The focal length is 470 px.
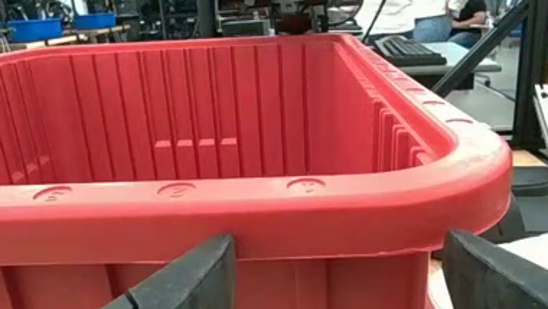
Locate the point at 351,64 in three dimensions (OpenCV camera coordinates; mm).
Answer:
(65, -75, 389)

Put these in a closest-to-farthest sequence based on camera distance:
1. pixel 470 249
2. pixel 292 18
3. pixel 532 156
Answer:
pixel 470 249
pixel 292 18
pixel 532 156

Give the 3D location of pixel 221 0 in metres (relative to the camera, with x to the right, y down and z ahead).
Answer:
(-0.066, -0.195, 0.599)

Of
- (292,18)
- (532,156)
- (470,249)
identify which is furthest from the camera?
(532,156)

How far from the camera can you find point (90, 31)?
5627 millimetres

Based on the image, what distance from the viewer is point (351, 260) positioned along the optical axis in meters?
0.13

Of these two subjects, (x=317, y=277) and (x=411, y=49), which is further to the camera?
(x=411, y=49)

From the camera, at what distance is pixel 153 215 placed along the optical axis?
116 mm

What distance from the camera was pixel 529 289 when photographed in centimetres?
7.1

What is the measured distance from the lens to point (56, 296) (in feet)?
0.45

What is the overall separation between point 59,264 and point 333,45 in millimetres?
508

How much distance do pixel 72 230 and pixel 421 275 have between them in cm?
9.6

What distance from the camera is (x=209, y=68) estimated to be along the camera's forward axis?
2.128ft

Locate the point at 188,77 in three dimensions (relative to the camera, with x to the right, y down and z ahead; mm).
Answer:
(-118, -107, 655)

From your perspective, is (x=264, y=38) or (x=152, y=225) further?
(x=264, y=38)

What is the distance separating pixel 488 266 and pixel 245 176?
0.61 metres

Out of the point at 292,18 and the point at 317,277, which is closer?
the point at 317,277

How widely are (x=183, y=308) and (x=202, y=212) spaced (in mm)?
43

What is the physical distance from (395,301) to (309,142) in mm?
526

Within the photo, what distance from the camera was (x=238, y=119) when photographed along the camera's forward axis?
0.67 m

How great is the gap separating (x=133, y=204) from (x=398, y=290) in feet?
0.26

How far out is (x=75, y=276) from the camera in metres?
0.13

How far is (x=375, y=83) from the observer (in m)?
0.28
